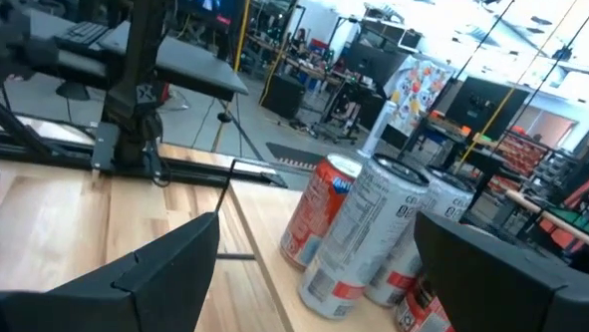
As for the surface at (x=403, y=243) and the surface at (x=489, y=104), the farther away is the surface at (x=489, y=104).
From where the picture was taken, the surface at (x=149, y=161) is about 26.0 inches away.
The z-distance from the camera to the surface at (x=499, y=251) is 2.9 inches.
